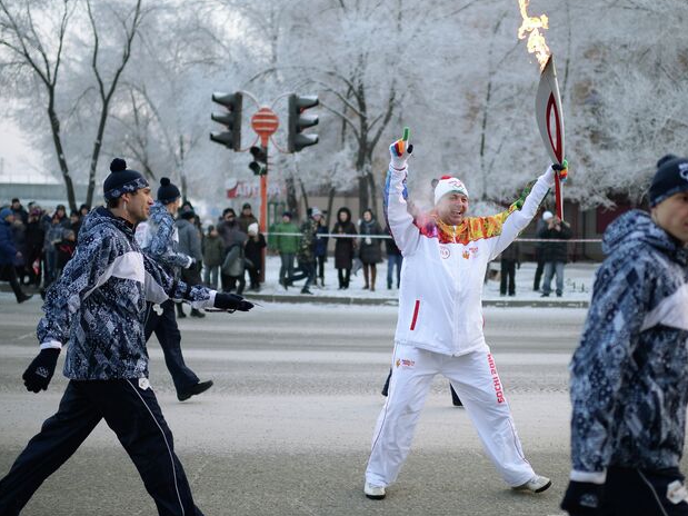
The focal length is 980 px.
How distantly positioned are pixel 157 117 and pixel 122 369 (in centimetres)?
3760

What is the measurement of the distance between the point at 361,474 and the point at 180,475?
1.65 meters

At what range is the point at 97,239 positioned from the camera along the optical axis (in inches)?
178

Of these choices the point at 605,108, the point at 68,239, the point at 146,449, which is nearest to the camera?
the point at 146,449

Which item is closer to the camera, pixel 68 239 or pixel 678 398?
pixel 678 398

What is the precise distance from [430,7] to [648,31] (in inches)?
245

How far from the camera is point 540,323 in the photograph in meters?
15.4

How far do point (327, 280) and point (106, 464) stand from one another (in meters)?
19.1

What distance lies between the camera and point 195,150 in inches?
1475

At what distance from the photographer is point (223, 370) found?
9.97 metres

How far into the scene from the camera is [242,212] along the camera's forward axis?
74.8 ft

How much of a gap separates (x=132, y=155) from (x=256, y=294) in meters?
25.7

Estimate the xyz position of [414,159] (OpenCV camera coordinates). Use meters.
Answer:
(2.11, -2.97, 29.63)

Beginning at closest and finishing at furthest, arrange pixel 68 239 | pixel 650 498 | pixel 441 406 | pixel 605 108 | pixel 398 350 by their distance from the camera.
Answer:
pixel 650 498
pixel 398 350
pixel 441 406
pixel 68 239
pixel 605 108

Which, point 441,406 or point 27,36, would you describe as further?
point 27,36

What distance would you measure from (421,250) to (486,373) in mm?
788

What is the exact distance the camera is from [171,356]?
8.13 m

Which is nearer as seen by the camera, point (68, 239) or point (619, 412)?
point (619, 412)

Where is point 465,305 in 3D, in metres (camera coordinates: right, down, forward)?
(0.69, 0.27, 5.54)

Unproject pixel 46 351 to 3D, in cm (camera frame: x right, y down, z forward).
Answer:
(-130, 41, 431)

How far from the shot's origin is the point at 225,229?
20253mm

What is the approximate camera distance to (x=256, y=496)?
539cm

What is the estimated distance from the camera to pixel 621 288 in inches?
117
